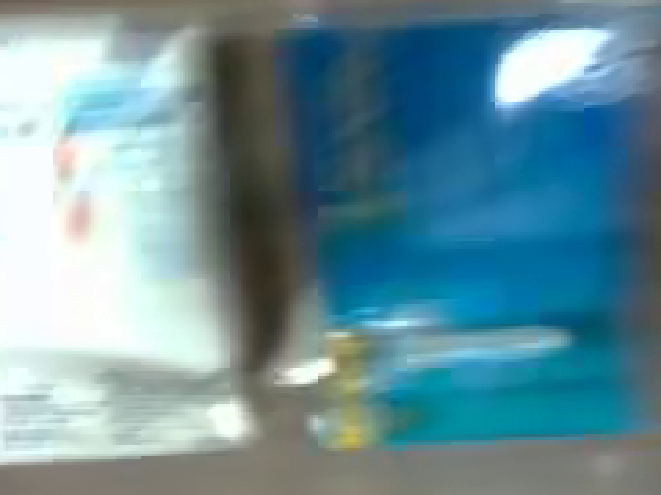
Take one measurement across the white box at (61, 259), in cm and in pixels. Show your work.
True size ~ 11.4 cm
Endpoints: (35, 15), (83, 458)
Size in pixels = sqrt((83 - 35)**2 + (458 - 15)**2) = 446 px
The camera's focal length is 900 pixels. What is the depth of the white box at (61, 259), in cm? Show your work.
Distance = focal length * true size / size in pixels = 900 * 11.4 / 446 = 23.0 cm
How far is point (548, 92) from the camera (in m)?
0.213
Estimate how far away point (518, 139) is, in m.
0.215
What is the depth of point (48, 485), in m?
0.288
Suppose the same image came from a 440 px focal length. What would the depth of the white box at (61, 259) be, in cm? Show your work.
Distance = focal length * true size / size in pixels = 440 * 11.4 / 446 = 11.2 cm
